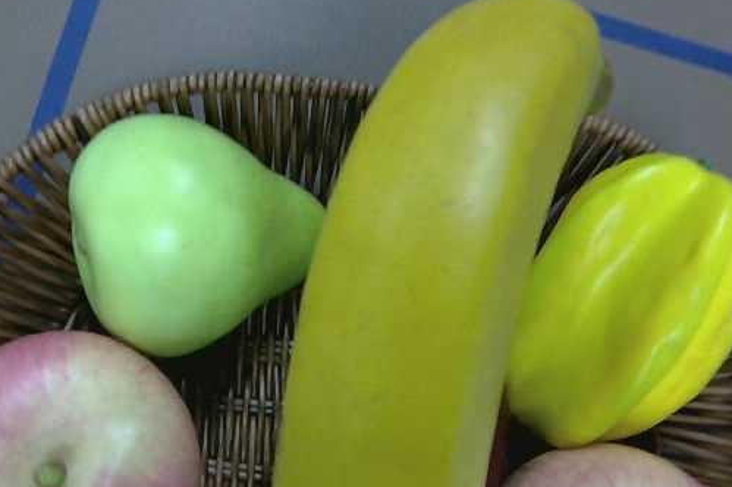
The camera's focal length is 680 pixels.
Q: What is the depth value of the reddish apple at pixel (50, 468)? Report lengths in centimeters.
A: 17.2 cm
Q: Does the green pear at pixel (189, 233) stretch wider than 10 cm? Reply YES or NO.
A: NO
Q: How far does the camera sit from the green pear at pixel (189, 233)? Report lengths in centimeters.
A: 18.6 cm
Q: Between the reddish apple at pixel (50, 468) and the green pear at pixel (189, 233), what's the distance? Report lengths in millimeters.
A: 70 mm
